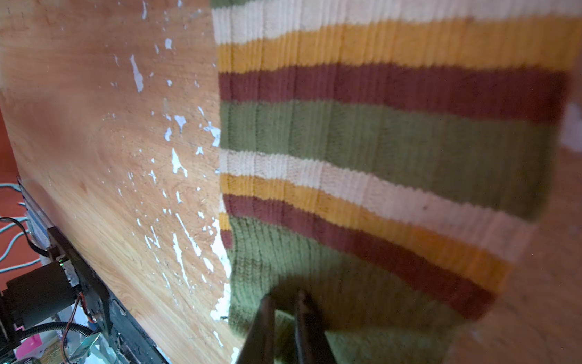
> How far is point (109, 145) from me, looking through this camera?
It's about 178 mm away.
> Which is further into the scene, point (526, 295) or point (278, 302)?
Point (278, 302) sits farther back.
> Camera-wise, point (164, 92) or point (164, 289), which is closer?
Point (164, 92) is closer to the camera.
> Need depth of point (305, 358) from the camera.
Point (305, 358) sits about 65 mm away.
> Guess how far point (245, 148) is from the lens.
Around 92 mm.
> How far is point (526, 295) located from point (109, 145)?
Best guess: 237 mm.
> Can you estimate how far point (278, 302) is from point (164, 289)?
My estimate is 132 mm.
